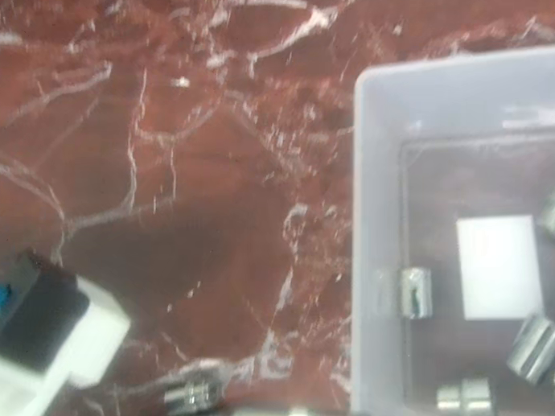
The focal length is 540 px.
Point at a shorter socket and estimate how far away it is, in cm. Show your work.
Location: (540, 341)
Edge pixels: (521, 378), (549, 321)
Apparent size = sqrt((549 - 521)^2 + (378 - 321)^2) = 64 px
True size ≈ 2.7 cm
Depth = focal length * true size / apparent size = 540 * 2.7 / 64 = 22.8 cm
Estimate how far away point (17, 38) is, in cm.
44.1
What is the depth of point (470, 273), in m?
0.269
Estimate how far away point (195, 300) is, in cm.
31.5
